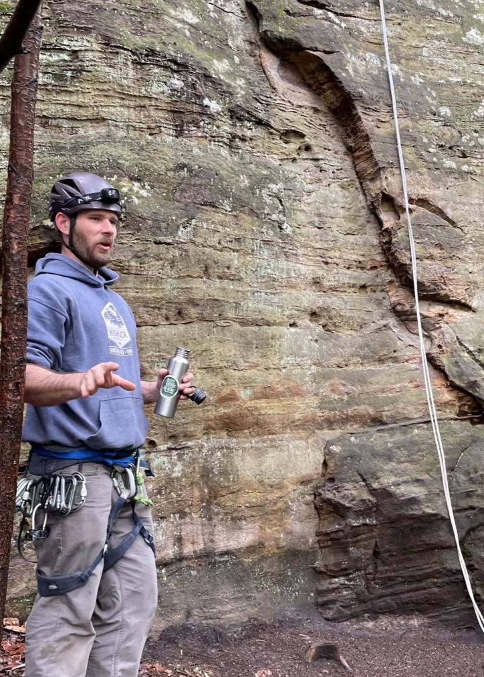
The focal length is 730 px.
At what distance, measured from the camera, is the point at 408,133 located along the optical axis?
21.9 feet

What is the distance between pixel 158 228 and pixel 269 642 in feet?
10.1

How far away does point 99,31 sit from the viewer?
546 centimetres

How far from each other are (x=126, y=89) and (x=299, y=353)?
2416 millimetres

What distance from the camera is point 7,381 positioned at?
107 inches

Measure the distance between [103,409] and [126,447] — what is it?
0.22 metres

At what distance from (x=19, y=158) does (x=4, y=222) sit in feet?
0.89

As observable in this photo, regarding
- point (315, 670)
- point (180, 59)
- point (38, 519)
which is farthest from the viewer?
point (180, 59)

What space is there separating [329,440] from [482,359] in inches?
61.9

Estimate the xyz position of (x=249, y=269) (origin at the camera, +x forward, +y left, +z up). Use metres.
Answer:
(5.82, -0.06, 0.55)

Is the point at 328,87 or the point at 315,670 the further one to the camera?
the point at 328,87

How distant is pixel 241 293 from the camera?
18.9ft

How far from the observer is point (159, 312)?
5373 mm

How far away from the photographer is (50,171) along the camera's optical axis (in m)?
5.08

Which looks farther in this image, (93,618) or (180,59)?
(180,59)

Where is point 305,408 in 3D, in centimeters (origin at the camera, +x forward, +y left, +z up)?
(586, -51, -56)

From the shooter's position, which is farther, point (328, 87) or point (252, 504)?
point (328, 87)

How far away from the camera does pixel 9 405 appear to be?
2.70 meters

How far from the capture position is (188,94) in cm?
579

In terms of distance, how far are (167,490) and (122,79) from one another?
3052mm

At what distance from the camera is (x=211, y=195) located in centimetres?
569

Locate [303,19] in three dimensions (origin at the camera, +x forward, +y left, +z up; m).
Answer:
(6.52, -0.54, 2.82)

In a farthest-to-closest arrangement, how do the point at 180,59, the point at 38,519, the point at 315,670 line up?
the point at 180,59 > the point at 315,670 > the point at 38,519
